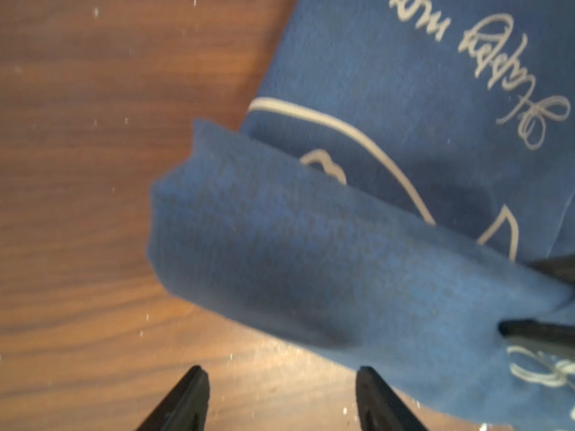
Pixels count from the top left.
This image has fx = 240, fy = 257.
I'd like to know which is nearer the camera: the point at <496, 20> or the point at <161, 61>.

The point at <161, 61>

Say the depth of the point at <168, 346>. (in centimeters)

~13.9 centimeters

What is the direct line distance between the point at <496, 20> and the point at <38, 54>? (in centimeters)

~24.8 centimeters

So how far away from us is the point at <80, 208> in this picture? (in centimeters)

~12.3 centimeters

